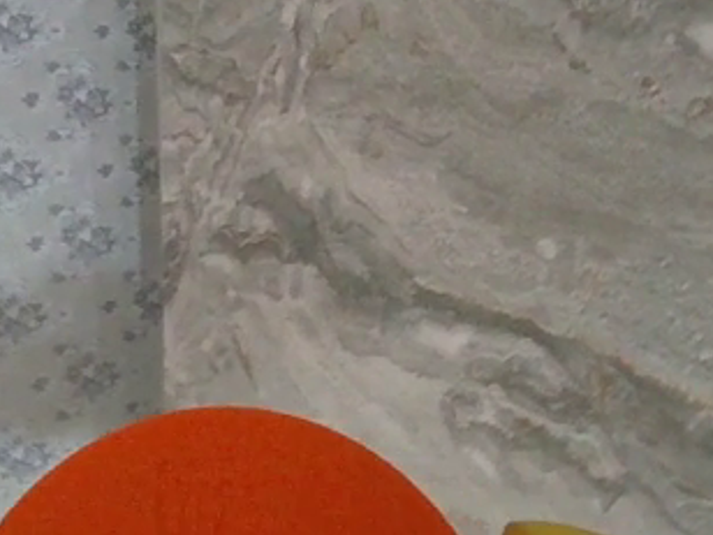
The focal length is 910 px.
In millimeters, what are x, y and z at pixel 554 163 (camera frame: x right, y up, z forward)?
(87, 47, 421)

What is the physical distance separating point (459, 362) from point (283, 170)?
0.176 meters

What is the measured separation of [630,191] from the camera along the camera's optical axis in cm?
39.4

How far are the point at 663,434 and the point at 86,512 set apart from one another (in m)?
0.350

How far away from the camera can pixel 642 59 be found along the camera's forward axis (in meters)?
0.384

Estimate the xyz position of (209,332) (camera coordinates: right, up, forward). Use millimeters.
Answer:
(-108, -47, 656)

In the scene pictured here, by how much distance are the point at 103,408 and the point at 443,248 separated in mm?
407

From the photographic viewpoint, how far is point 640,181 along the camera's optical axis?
0.390 meters

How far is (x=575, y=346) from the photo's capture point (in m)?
0.422

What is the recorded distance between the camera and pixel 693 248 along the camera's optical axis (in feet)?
1.233

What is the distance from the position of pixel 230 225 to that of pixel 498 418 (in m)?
0.248

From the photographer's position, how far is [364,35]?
50.6 centimetres

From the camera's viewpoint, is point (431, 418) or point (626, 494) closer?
point (626, 494)

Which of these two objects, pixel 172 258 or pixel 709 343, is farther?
pixel 172 258

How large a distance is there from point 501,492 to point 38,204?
17.27 inches

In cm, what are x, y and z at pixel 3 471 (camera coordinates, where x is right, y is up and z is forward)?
(-28.5, -16.5, 70.4)

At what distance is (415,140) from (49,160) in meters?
0.360

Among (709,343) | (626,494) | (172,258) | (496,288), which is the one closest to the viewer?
(709,343)

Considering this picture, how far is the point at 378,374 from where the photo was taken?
20.54 inches

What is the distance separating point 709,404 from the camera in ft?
1.239

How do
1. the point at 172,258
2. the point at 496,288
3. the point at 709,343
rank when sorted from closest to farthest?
the point at 709,343
the point at 496,288
the point at 172,258

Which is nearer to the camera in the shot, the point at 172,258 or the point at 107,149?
the point at 172,258

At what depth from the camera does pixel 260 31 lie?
1.898 ft
